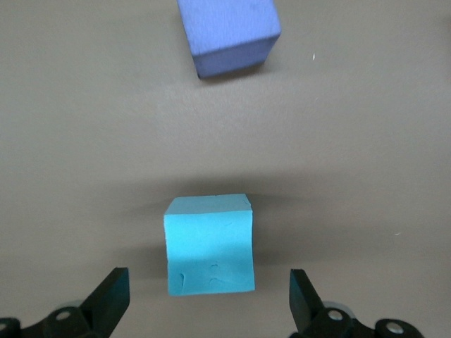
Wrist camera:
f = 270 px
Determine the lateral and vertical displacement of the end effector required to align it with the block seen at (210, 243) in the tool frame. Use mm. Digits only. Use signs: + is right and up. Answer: (-2, 12)
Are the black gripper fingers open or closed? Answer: Open
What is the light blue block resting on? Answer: It is resting on a plain grey surface.
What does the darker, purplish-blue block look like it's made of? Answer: It looks like painted wood.
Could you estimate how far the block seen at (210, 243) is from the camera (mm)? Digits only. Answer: 186
